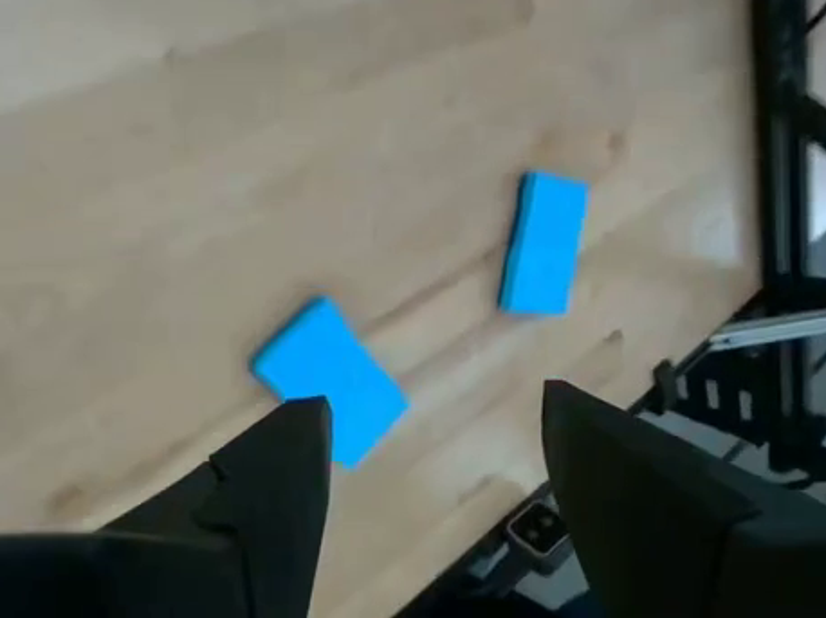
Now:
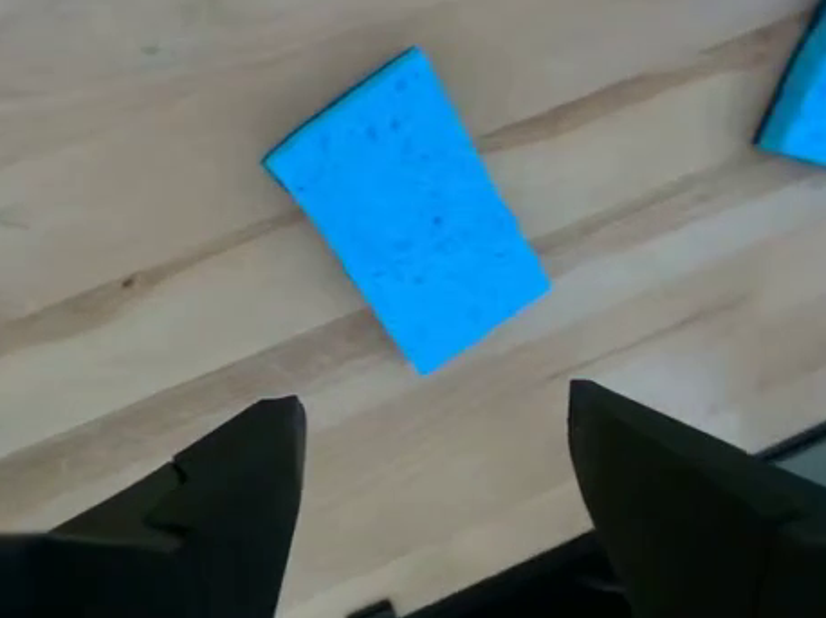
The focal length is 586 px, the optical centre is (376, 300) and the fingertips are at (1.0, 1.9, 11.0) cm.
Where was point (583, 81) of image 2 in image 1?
[404, 292]
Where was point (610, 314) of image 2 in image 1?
[442, 413]
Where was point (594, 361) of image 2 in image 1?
[439, 443]
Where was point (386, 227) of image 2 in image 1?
[321, 387]
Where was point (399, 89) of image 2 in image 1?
[319, 316]
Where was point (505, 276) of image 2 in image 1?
[385, 403]
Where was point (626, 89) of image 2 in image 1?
[428, 291]
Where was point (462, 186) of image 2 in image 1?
[356, 357]
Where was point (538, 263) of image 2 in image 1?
[400, 391]
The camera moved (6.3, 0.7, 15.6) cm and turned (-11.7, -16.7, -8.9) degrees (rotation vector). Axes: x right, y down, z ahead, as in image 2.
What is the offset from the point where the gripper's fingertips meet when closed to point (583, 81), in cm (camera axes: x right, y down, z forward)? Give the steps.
In image 1: (404, 292)
Lens distortion: small
Corrected for the turn = (404, 292) rotated by (11.7, 16.7, 8.9) degrees = (596, 185)
Shift in y = 185 - 81 = 104 px
Pixels from centre = 185 - 300 = -115 px
Depth = (focal length * move down - pixels from centre * move ahead) / shift = (586 * 0.7 - (-115) * 15.6) / 104 = (410.2 - (-1794)) / 104 = 2204.2 / 104 = 21.2 cm
Right of the camera = (x - centre x) * depth / focal length = (583 - 376) * 21.2 / 586 = 7.5 cm
Down from the camera = (y - centre y) * depth / focal length = (81 - 300) * 21.2 / 586 = -7.9 cm
Offset = (right, down, depth) - fingertips = (7.5, -7.9, 21.2) - (1.0, 1.9, 11.0) = (6.5, -9.8, 10.2) cm
Between the fingers? no
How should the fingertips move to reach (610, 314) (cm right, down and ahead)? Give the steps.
In image 1: (442, 413)
Lens distortion: small
Corrected for the turn = (442, 413) rotated by (11.7, 16.7, 8.9) degrees = (612, 319)
Shift in y = 319 - 314 = 5 px, too small to triangulate
Depth by eye ≈ 25.9 cm
Right of the camera = (x - centre x) * depth / focal length = (610 - 376) * 25.9 / 586 = 10.3 cm
Down from the camera = (y - centre y) * depth / focal length = (314 - 300) * 25.9 / 586 = 0.6 cm
Offset = (right, down, depth) - fingertips = (10.3, 0.6, 25.9) - (1.0, 1.9, 11.0) = (9.3, -1.3, 14.9) cm
Between the fingers? no
